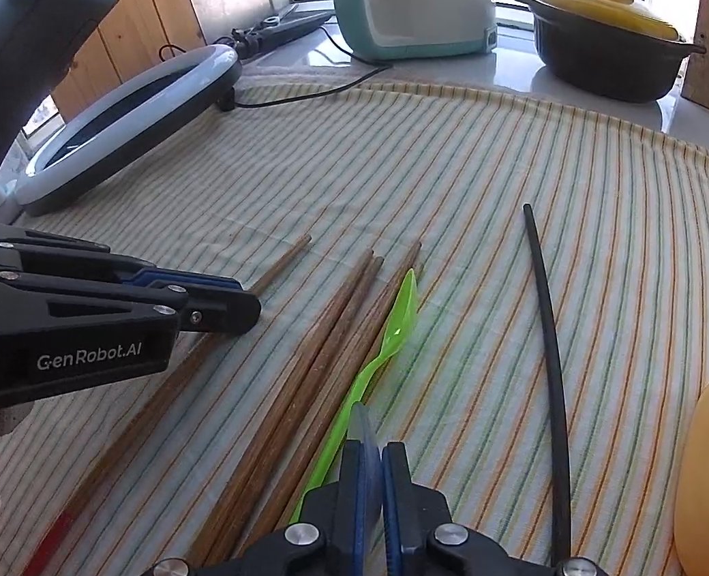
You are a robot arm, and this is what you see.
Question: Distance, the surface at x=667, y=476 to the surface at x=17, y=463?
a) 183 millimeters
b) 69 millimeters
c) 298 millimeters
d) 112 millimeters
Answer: c)

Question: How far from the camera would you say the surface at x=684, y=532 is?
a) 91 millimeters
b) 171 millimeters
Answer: a)

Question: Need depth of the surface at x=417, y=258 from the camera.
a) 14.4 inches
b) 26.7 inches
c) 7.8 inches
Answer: c)

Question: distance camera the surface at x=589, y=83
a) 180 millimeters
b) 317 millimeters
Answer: b)

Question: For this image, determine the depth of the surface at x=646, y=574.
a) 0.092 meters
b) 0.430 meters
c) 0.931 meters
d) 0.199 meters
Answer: a)

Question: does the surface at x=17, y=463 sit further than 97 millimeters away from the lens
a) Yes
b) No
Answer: a)

